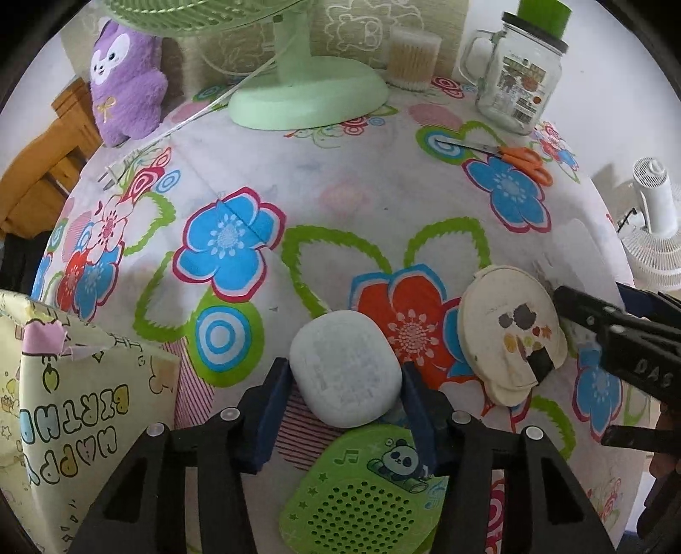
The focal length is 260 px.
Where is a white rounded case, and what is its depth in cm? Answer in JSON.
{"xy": [347, 369], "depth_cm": 10.4}
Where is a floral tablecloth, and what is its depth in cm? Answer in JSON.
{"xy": [264, 179], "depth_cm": 16.9}
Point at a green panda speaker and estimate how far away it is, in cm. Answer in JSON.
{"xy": [362, 490], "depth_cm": 9.7}
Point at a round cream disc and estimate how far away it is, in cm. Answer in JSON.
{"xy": [511, 333], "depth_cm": 12.2}
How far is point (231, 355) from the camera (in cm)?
12.6
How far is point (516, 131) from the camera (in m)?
0.195
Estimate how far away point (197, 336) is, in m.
0.129
